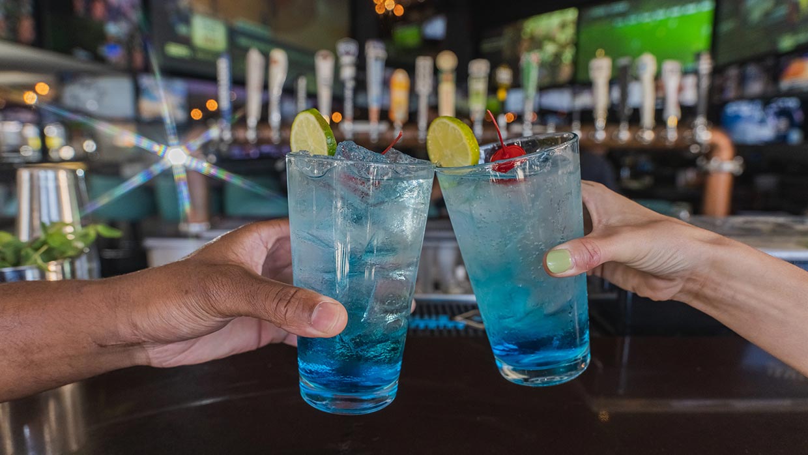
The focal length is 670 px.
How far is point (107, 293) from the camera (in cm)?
44.3
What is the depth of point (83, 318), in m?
0.444
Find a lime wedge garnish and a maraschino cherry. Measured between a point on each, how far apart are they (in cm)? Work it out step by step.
Lime wedge garnish: at (451, 143), depth ≈ 45.8 cm
Maraschino cherry: at (504, 151), depth ≈ 46.2 cm
Gap in the image plane ≈ 3.7 cm
Depth gap = 46.2 - 45.8 = 0.4 cm
Straight-line distance = sqrt(gap in the image plane^2 + depth gap^2) = sqrt(3.7^2 + 0.4^2) = 3.7 cm
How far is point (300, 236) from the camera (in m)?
0.428
